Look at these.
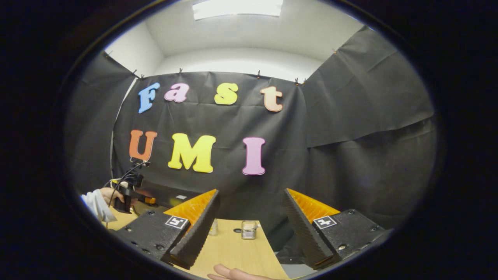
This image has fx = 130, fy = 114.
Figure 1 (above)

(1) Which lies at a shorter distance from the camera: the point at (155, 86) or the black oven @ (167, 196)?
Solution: The black oven @ (167, 196)
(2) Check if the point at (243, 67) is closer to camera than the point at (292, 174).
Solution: No
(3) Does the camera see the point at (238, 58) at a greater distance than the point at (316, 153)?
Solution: Yes
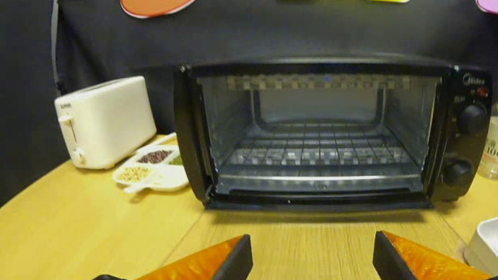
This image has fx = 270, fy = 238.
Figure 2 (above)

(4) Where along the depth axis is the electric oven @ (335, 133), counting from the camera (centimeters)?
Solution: About 41.6cm
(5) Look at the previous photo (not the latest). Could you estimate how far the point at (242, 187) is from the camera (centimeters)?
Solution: About 85.4cm
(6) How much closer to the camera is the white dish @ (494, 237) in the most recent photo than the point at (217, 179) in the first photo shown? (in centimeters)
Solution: 69.7cm
